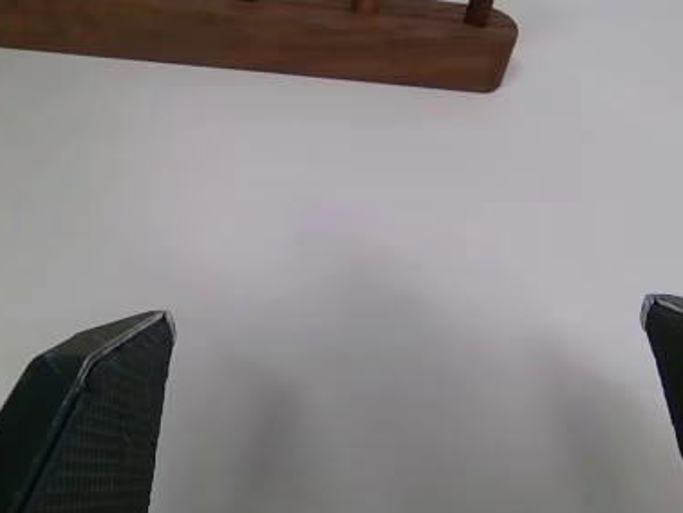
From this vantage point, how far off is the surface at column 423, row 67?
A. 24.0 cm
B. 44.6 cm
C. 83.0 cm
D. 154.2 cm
A
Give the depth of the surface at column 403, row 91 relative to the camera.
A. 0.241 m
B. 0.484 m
A
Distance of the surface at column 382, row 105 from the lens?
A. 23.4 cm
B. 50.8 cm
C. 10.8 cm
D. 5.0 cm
A
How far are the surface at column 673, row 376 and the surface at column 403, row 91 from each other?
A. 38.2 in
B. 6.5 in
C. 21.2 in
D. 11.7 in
B
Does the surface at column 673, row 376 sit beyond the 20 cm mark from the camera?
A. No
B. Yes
A
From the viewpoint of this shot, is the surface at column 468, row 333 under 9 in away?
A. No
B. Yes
B
